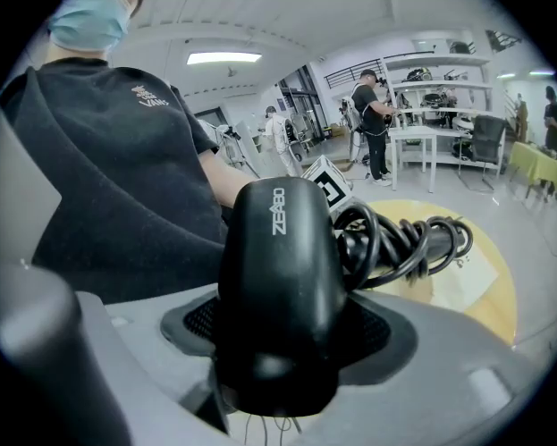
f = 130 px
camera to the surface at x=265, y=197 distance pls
About 0.103 m
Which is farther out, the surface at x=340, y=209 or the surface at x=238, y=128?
The surface at x=238, y=128
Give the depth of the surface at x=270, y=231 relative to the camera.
About 0.095 m
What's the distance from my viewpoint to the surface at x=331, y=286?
About 0.081 m
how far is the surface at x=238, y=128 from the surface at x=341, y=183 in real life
About 3.496 m
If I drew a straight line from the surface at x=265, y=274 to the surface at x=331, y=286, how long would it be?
About 0.044 m
